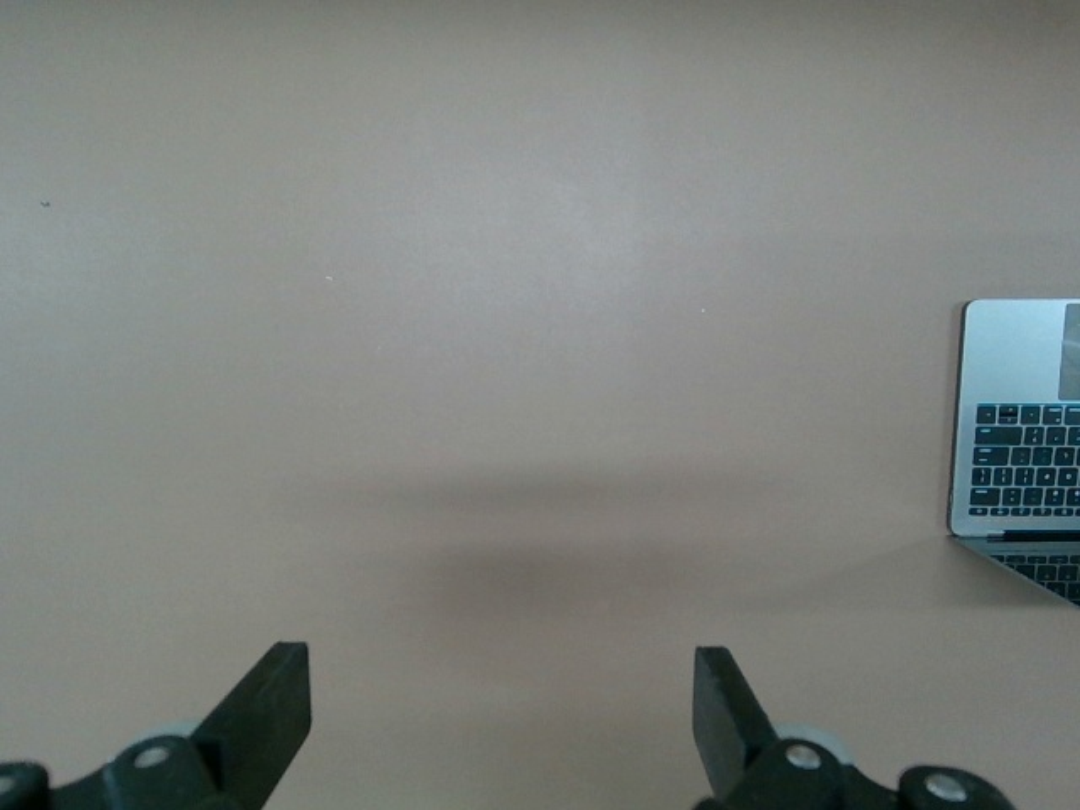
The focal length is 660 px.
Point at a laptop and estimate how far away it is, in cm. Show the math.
Pixel: (1015, 498)
Edge pixels: (1014, 299), (1014, 571)
Size in pixels = 571 - 299 = 272 px
Physical size ≈ 23.1 cm
Depth = focal length · physical size / size in pixels = 660 · 23.1 / 272 = 56.1 cm
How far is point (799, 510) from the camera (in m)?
0.589
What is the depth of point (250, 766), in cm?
12.1
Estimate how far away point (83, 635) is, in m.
0.616
